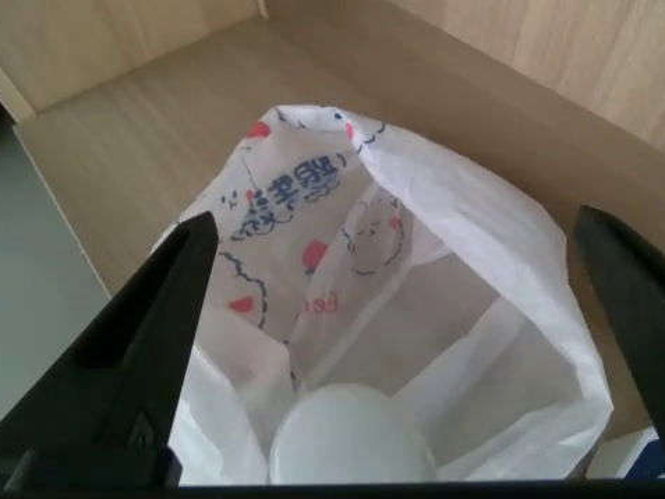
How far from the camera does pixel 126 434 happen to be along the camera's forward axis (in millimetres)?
73

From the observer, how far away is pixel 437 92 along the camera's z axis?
0.485 m

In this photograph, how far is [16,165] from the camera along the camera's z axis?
5.020 ft

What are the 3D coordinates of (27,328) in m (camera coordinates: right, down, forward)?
(-0.772, 0.200, 1.186)

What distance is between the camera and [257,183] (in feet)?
1.157

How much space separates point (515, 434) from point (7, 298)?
139.2cm

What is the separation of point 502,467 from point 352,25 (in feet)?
1.759

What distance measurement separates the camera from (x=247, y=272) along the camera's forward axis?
1.163ft

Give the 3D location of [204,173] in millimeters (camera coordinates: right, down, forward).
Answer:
(-121, -72, 438)

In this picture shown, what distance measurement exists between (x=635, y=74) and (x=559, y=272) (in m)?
0.271

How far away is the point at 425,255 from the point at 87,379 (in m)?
0.303

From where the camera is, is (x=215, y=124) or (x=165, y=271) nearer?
(x=165, y=271)

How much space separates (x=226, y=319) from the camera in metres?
0.312

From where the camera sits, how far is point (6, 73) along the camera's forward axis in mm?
485

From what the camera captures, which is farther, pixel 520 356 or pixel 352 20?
pixel 352 20

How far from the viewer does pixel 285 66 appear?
0.533 m
